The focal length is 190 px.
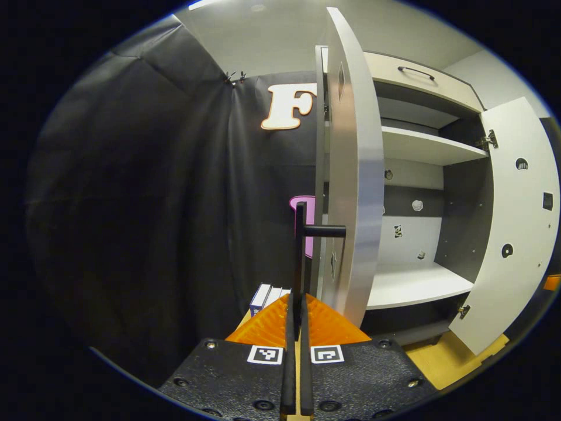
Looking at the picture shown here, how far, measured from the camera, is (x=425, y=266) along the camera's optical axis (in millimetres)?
429

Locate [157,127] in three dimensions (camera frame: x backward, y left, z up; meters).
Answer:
(-0.479, 0.431, 0.320)

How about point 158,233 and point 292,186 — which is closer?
point 158,233

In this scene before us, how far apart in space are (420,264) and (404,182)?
0.993ft

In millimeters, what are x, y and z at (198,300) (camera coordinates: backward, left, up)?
(-672, 368, -437)

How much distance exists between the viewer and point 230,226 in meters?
0.738

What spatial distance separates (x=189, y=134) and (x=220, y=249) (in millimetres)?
556

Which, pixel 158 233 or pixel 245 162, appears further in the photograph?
pixel 245 162

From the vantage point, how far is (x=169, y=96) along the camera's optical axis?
1.580 ft

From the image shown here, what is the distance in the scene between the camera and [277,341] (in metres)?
0.069

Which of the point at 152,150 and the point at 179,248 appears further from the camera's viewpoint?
the point at 179,248

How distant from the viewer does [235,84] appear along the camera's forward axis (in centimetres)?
67.5

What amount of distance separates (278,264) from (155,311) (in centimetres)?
53.8

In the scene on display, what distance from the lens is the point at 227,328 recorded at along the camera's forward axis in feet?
2.455

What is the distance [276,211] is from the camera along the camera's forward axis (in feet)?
2.307

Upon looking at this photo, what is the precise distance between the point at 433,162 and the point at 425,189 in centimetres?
10.3

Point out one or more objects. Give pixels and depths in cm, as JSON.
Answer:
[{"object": "shoe cabinet", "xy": [421, 175], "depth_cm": 44.1}]

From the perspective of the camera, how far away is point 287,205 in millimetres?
695
